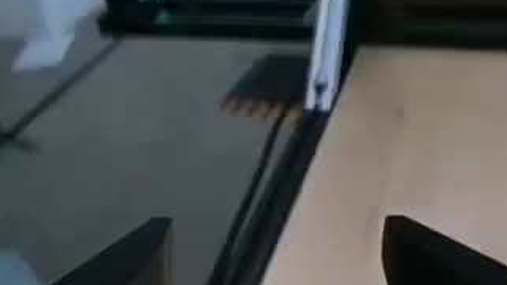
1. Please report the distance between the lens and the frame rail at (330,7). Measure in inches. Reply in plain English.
Somewhere near 14.9 inches.
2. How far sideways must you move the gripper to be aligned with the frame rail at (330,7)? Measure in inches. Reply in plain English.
2.3 inches to the right, more or less.
